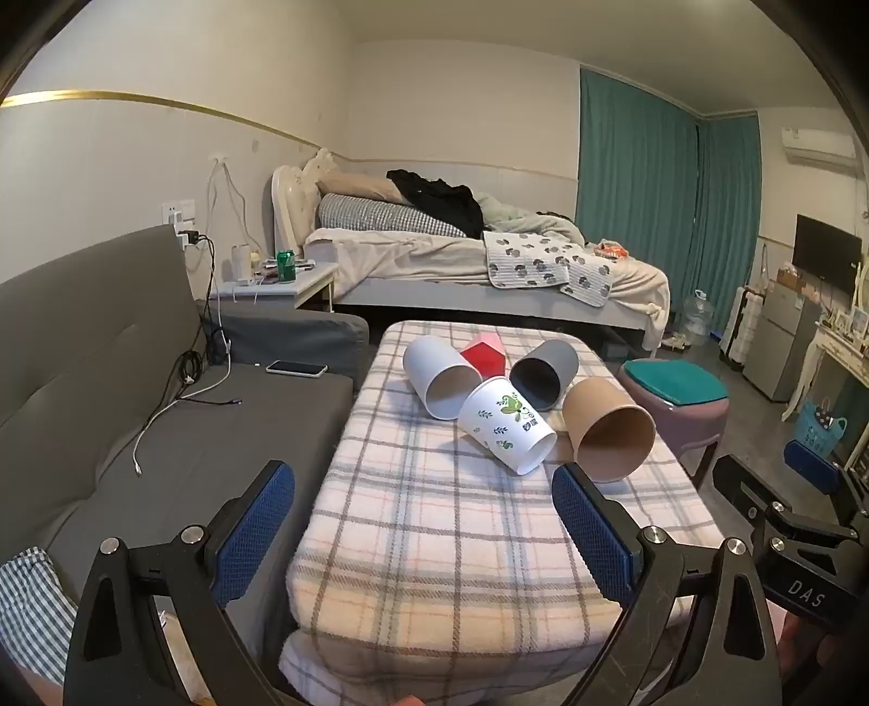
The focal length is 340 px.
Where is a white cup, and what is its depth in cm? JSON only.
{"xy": [496, 415], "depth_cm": 30.4}
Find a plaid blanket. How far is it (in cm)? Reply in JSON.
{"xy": [439, 579], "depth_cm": 20.6}
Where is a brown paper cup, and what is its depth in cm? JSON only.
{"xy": [611, 432], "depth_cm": 33.7}
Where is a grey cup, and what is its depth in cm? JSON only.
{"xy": [547, 364], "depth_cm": 37.8}
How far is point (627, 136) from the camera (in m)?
2.226
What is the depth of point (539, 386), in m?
0.434
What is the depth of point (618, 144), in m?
2.286
